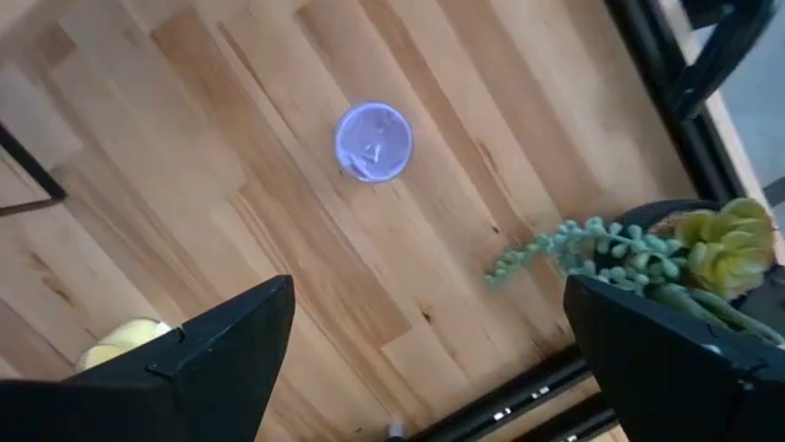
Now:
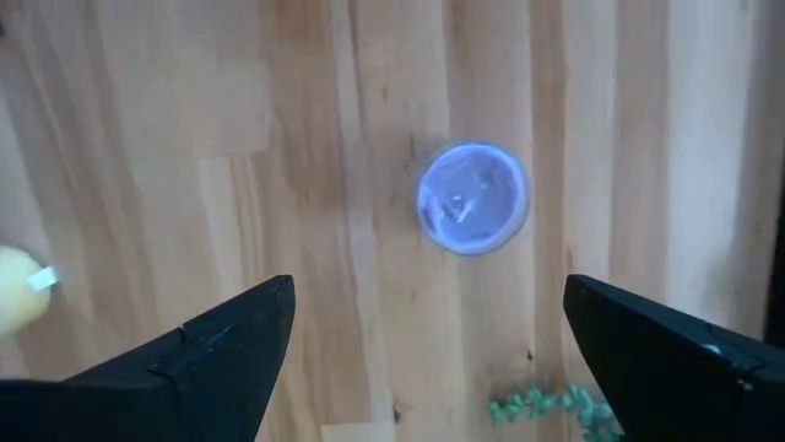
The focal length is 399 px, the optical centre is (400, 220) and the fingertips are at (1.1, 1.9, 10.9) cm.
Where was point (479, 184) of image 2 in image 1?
[377, 130]
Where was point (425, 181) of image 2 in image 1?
[339, 148]
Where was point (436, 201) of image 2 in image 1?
[355, 157]
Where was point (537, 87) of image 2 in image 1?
[394, 49]
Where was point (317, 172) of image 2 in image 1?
[283, 179]
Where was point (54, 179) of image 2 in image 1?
[136, 265]
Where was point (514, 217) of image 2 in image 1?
[410, 138]
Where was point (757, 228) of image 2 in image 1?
[611, 55]
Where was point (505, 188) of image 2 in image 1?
[395, 123]
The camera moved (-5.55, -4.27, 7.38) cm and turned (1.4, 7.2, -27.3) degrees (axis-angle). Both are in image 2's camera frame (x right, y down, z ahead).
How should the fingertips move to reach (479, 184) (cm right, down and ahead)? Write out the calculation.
Match in image 1: (377, 130)
Lens distortion: small
With the camera's turn undone = (377, 130) rotated by (-1.4, -7.2, 27.3) degrees = (370, 127)
Shift in x = 370 - 479 = -109 px
Pixels from centre = 370 - 400 = -30 px
Depth = (focal length · move right - pixels from centre · move ahead) / shift = (399 · (-5.55) - (-30) · 7.38) / (-109) = (-2214.45 - (-221.4)) / (-109) = -1993.05 / (-109) = 18.3 cm
Right of the camera = (x - centre x) · depth / focal length = (479 - 400) · 18.3 / 399 = 3.6 cm
Down from the camera = (y - centre y) · depth / focal length = (184 - 220) · 18.3 / 399 = -1.7 cm
Offset = (right, down, depth) - fingertips = (3.6, -1.7, 18.3) - (1.1, 1.9, 10.9) = (2.5, -3.6, 7.4) cm
Between the fingers? no
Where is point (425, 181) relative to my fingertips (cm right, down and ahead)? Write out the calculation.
Match in image 1: (339, 148)
Lens distortion: small
With the camera's turn undone = (339, 148) rotated by (-1.4, -7.2, 27.3) degrees = (328, 124)
Shift in x = 328 - 425 = -97 px
Pixels from centre = 328 - 400 = -72 px
Depth = (focal length · move right - pixels from centre · move ahead) / shift = (399 · (-5.55) - (-72) · 7.38) / (-97) = (-2214.45 - (-531.36)) / (-97) = -1683.09 / (-97) = 17.4 cm
Right of the camera = (x - centre x) · depth / focal length = (425 - 400) · 17.4 / 399 = 1.1 cm
Down from the camera = (y - centre y) · depth / focal length = (181 - 220) · 17.4 / 399 = -1.7 cm
Offset = (right, down, depth) - fingertips = (1.1, -1.7, 17.4) - (1.1, 1.9, 10.9) = (0.0, -3.6, 6.5) cm
Between the fingers? no
